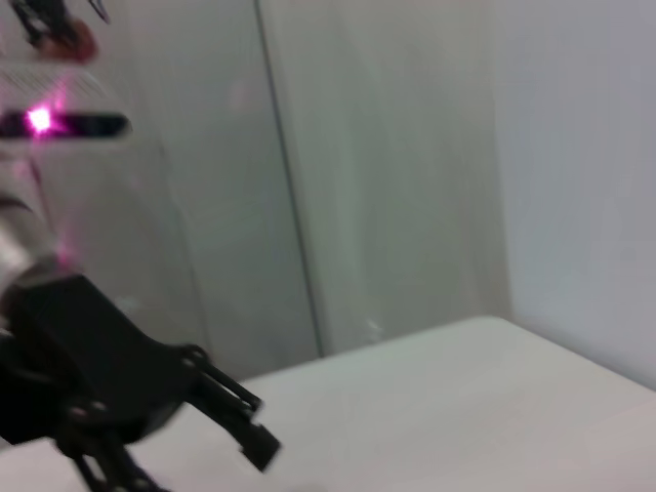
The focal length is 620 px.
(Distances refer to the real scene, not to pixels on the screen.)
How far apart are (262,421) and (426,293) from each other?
2.174 feet

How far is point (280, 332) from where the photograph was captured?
6.405 feet

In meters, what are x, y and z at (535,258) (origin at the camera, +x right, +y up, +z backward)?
(0.226, -0.012, -0.703)

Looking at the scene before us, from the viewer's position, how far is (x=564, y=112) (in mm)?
601

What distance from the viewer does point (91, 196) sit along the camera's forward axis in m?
1.751

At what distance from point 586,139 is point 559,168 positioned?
5.0cm

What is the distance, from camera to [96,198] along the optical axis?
1757mm

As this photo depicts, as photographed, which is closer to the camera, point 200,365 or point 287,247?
point 200,365

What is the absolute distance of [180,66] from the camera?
5.614 ft

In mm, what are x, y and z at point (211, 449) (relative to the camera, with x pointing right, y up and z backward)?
(-116, -189, -586)

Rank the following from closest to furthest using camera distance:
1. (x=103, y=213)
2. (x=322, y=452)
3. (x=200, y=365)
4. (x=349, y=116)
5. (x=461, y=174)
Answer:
(x=200, y=365) → (x=322, y=452) → (x=461, y=174) → (x=349, y=116) → (x=103, y=213)

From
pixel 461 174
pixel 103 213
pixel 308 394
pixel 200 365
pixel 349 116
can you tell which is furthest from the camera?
pixel 103 213

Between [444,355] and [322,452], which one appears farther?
[444,355]

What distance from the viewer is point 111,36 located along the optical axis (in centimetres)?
165.0

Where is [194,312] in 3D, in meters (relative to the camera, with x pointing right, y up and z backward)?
(-0.427, -0.195, -1.888)

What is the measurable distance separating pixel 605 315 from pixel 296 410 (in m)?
0.323

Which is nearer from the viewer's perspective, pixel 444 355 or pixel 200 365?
pixel 200 365

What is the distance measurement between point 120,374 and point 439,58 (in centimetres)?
83.4

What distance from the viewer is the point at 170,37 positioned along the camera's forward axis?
66.23 inches

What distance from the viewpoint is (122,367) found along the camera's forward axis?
30.4cm

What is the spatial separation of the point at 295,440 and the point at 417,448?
115 millimetres

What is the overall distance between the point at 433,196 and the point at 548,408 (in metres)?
0.597

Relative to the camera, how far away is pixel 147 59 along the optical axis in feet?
5.546
